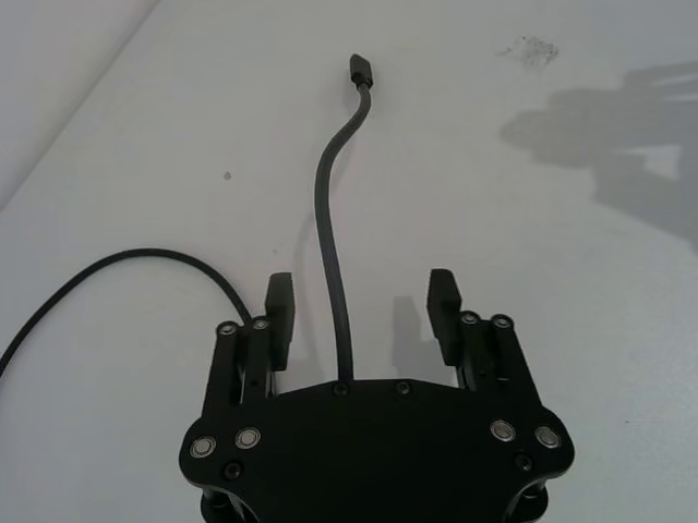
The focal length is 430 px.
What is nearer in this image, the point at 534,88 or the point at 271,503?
the point at 271,503

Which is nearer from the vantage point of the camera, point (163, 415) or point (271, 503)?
point (271, 503)

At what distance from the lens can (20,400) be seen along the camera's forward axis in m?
0.282

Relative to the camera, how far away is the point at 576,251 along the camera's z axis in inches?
8.98

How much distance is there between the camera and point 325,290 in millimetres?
255

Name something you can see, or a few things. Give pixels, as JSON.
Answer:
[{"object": "data cable", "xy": [324, 208]}]

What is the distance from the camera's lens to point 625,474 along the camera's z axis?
0.193 m

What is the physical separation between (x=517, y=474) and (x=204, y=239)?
0.808 ft

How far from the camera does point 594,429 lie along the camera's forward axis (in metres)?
0.201

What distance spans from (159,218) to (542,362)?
261mm

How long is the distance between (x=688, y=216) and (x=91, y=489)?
0.364m

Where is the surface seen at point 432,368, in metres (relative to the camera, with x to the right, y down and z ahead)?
(0.045, 0.056, 0.227)

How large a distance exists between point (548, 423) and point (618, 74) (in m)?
0.251

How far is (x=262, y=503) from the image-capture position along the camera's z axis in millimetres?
87

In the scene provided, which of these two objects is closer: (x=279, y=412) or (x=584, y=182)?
(x=279, y=412)

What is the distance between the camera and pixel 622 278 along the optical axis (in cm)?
21.9

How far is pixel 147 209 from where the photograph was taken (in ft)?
1.013

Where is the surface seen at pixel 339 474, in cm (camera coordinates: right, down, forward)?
(-0.2, 4.5, 9.2)
